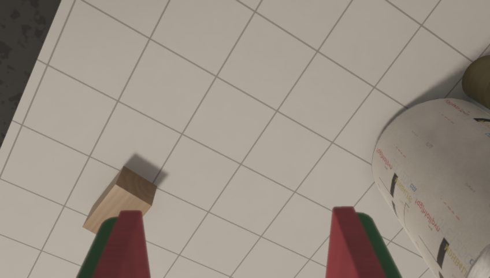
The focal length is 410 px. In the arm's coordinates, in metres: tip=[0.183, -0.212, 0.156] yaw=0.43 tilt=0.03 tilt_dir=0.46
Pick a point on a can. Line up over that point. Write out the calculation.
Can: pixel (440, 183)
Where the gripper would land: (229, 85)
Error right in the picture ≈ 0.090 m
Error up in the picture ≈ -0.024 m
Picture right, in the arm's axes = (cos(yaw), sin(yaw)) = (cos(0.43), sin(0.43)) = (0.909, 0.417)
Picture up, in the arm's axes = (-sin(yaw), cos(yaw)) = (-0.417, 0.909)
Move = error right · picture right + error up · picture up = 0.090 · (0.909, 0.417) + (-0.024) · (-0.417, 0.909) = (0.092, 0.016) m
New position = tip + move = (0.183, -0.212) + (0.092, 0.016) = (0.275, -0.196) m
Length of the move = √(0.092² + 0.016²) = 0.093 m
Lined up before moving (within 0.02 m)? 0.093 ≥ 0.02, so no
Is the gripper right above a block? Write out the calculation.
Block: pixel (121, 198)
Where the gripper would land: (229, 85)
Error right in the picture ≈ -0.061 m
Error up in the picture ≈ -0.057 m
Picture right, in the arm's axes = (cos(yaw), sin(yaw)) = (cos(0.43), sin(0.43)) = (0.909, 0.417)
Picture up, in the arm's axes = (-sin(yaw), cos(yaw)) = (-0.417, 0.909)
Move = error right · picture right + error up · picture up = -0.061 · (0.909, 0.417) + (-0.057) · (-0.417, 0.909) = (-0.032, -0.077) m
New position = tip + move = (0.183, -0.212) + (-0.032, -0.077) = (0.151, -0.289) m
Length of the move = √((-0.032)² + (-0.077)²) = 0.083 m
Lined up (within 0.02 m)? 0.083 ≥ 0.02, so no
